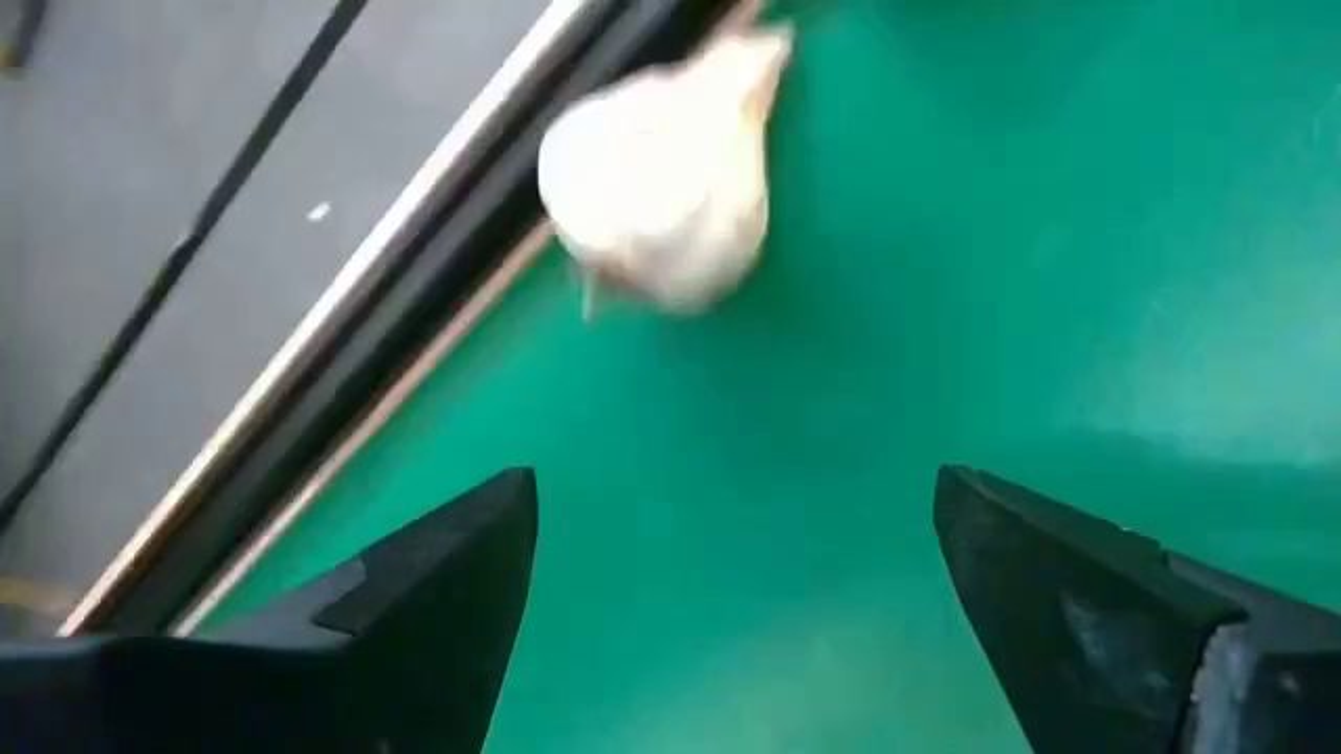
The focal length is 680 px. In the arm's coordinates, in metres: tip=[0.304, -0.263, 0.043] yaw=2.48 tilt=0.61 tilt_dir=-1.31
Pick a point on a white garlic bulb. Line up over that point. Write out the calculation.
White garlic bulb: at (654, 176)
Where the gripper would land: (832, 461)
Error right in the image ≈ -0.023 m
Error up in the image ≈ 0.057 m
Image right, in the arm's axes = (cos(yaw), sin(yaw)) = (cos(2.48), sin(2.48)) = (-0.789, 0.614)
Image up, in the arm's axes = (-sin(yaw), cos(yaw)) = (-0.614, -0.789)
Move = error right · image right + error up · image up = -0.023 · (-0.789, 0.614) + 0.057 · (-0.614, -0.789) = (-0.017, -0.059) m
New position = tip + move = (0.304, -0.263) + (-0.017, -0.059) = (0.287, -0.322) m
Length of the move = √((-0.017)² + (-0.059)²) = 0.061 m
Lined up to begin with (within 0.02 m)? 0.061 ≥ 0.02, so no
